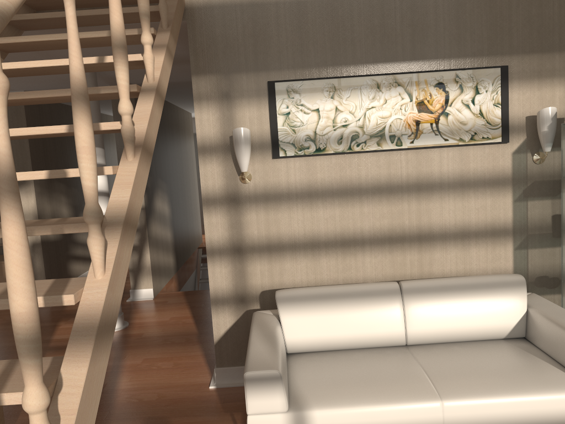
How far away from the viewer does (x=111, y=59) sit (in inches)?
89.6

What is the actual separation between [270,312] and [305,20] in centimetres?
183

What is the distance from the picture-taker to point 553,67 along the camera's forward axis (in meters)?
3.13

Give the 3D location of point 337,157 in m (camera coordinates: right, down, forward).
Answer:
(0.36, -0.36, 3.18)

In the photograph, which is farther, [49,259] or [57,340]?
[49,259]

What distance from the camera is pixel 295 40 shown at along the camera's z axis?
309 cm

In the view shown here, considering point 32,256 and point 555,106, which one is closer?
point 555,106

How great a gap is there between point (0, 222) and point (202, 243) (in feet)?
24.3

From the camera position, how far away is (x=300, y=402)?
227 centimetres

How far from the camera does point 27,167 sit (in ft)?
17.7

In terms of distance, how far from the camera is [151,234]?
566 centimetres

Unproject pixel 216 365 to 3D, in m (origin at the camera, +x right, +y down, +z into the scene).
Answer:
(-0.46, 1.06, 3.36)

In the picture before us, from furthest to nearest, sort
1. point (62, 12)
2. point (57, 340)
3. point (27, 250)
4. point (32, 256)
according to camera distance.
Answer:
point (32, 256)
point (57, 340)
point (62, 12)
point (27, 250)

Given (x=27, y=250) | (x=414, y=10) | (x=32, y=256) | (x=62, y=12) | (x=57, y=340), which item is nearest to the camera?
(x=27, y=250)

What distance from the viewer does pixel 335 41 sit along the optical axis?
309cm

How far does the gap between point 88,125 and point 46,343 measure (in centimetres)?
367

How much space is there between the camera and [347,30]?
3.09 meters

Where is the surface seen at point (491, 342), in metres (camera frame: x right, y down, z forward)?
(1.18, 0.74, 2.78)

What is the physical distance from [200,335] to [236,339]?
1096 mm

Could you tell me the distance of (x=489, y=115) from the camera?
3.15 m

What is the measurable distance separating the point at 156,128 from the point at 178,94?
4.54m

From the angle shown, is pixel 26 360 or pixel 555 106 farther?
pixel 555 106

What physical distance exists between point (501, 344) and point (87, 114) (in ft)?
8.03
